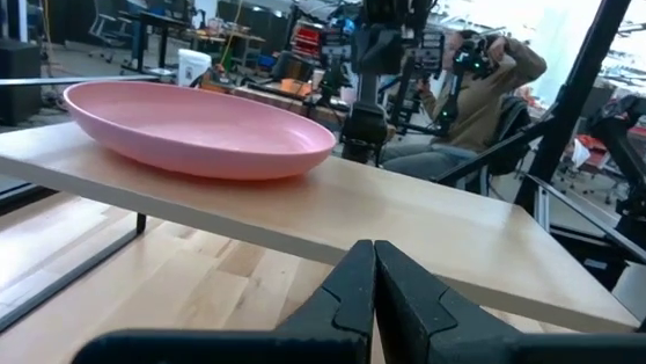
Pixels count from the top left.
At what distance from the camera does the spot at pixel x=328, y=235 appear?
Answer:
9.0 inches
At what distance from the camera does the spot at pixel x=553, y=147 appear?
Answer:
27.8 inches
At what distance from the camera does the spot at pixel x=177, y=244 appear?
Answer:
18.0 inches
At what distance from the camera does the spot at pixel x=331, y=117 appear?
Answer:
72.8 inches
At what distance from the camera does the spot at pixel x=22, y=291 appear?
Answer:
13.1 inches
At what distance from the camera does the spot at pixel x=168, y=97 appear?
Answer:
14.7 inches
